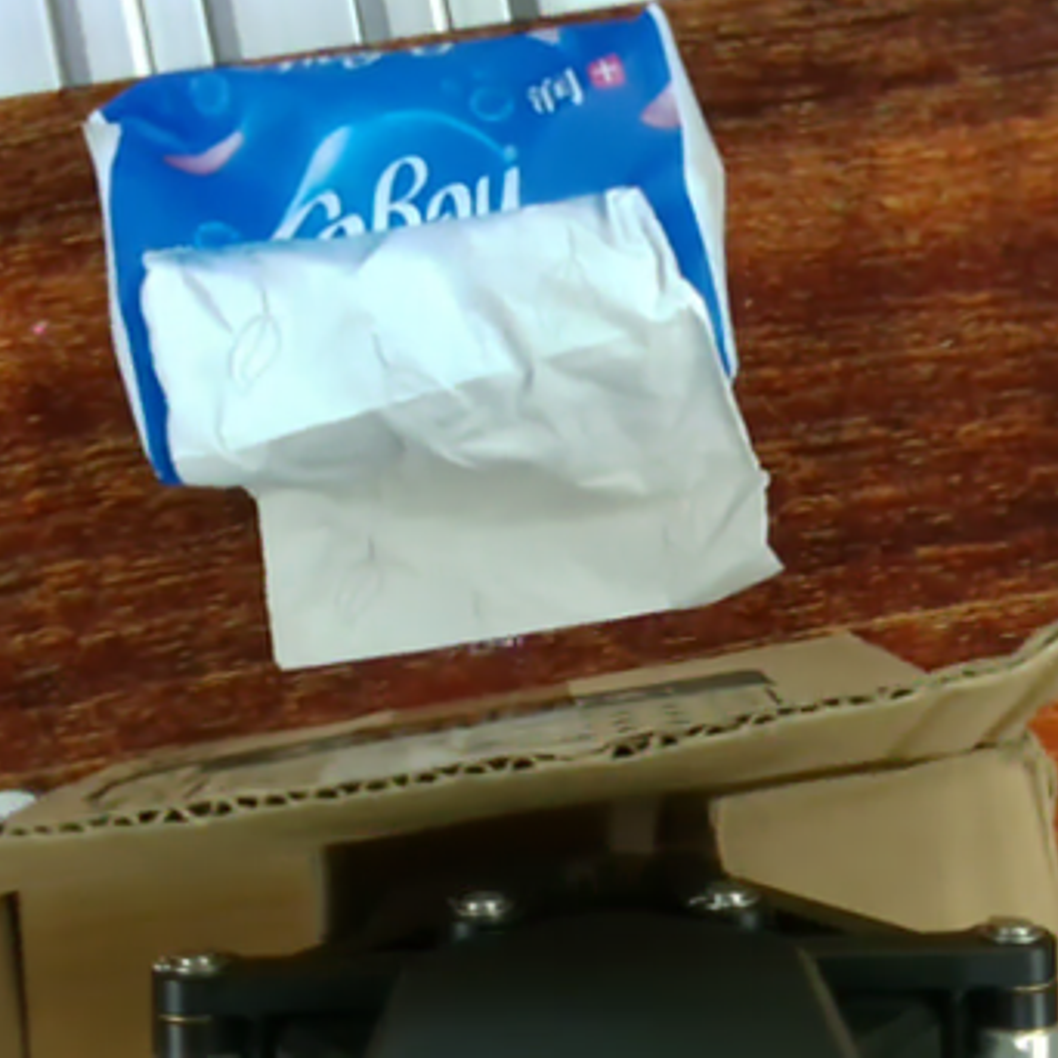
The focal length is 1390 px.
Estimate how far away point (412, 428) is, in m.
0.331
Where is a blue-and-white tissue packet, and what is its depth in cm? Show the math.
Pixel: (422, 258)
Endpoints: (127, 387), (724, 300)
Span in the image = √((724 - 127)² + (387 - 300)²) = 603 px
True span ≈ 14.3 cm
Distance from the camera = focal length · true span / span in the image = 1390 · 14.3 / 603 = 33.0 cm
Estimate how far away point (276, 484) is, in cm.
34.2
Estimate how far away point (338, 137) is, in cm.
32.9
